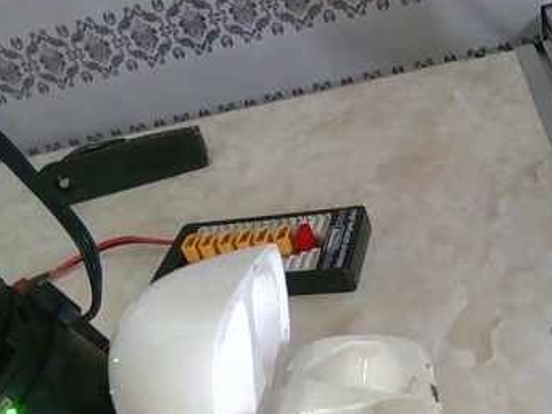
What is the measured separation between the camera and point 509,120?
492 millimetres

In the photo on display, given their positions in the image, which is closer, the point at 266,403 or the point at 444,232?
the point at 266,403

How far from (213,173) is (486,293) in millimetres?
300

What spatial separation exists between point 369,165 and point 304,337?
18.2 cm

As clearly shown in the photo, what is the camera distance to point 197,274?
82mm

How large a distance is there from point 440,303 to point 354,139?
0.733ft

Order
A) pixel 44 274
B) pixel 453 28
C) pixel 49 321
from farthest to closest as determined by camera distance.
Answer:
pixel 453 28
pixel 44 274
pixel 49 321

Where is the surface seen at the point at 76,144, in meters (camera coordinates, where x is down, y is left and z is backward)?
(-0.078, 0.250, -0.845)

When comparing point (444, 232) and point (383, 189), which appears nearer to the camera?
point (444, 232)

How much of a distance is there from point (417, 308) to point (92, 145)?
0.407m

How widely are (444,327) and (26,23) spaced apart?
24.55 inches

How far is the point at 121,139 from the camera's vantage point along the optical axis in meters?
0.642

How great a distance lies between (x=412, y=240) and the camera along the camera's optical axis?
41.2 centimetres

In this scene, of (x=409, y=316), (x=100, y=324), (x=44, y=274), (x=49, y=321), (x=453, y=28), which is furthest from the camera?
(x=453, y=28)

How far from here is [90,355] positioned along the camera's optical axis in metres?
0.231

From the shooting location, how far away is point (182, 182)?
584 mm

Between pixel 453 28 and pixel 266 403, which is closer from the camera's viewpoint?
pixel 266 403

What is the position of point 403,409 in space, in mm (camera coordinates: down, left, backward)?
(24, -15, -74)

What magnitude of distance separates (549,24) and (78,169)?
0.481 meters

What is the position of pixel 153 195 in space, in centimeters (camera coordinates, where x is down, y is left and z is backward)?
(-0.9, 10.6, -58.1)

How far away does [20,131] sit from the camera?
84.8cm

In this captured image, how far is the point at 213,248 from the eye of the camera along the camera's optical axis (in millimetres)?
441

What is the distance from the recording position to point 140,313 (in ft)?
0.244
